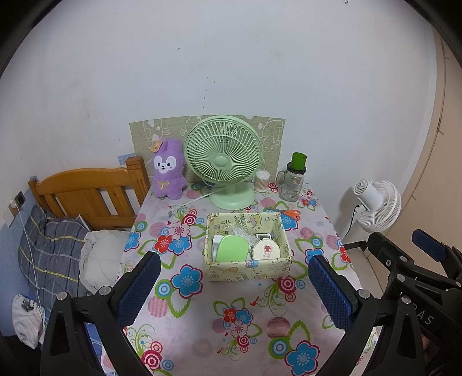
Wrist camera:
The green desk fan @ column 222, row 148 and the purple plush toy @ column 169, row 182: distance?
11.2 inches.
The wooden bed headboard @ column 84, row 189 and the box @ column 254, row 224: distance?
33.4 inches.
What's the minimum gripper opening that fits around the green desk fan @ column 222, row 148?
8.5 inches.
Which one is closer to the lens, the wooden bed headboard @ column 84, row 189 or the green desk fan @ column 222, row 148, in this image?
The green desk fan.
